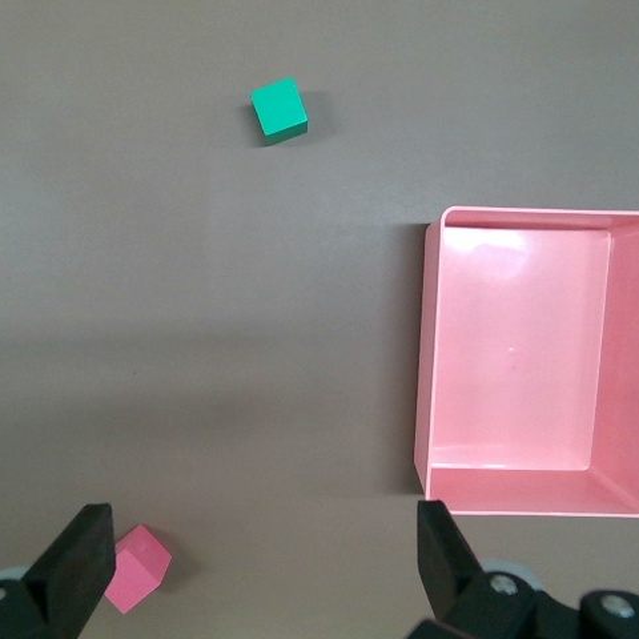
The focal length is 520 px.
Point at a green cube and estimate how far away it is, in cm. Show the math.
Location: (277, 103)
Opposite edges: (259, 118), (302, 103)
Apparent size = sqrt((302 - 259)^2 + (118 - 103)^2) = 46 px
True size ≈ 4.8 cm
Distance from the camera = focal length * true size / apparent size = 520 * 4.8 / 46 = 54.3 cm
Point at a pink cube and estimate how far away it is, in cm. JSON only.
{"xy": [141, 555], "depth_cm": 59.9}
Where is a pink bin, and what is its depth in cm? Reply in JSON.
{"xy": [546, 313], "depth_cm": 61.2}
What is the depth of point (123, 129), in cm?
59.2
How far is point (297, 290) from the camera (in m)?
0.613
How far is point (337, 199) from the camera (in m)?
0.600
